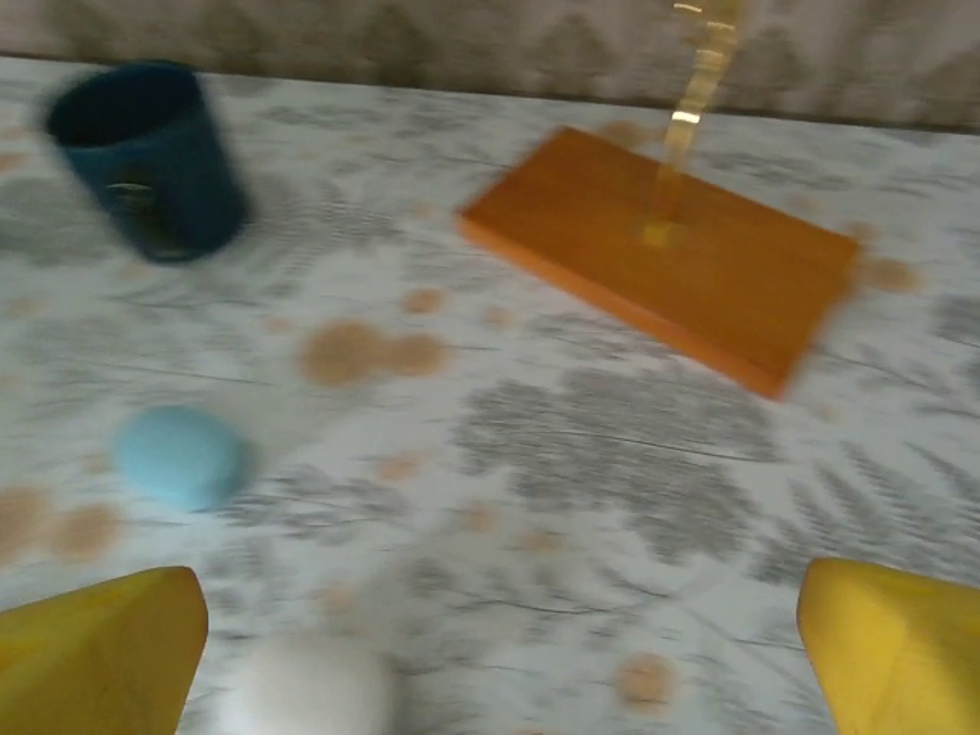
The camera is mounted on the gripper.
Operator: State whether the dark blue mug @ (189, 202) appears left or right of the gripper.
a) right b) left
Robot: b) left
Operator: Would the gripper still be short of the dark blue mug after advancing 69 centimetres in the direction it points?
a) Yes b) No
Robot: b) No
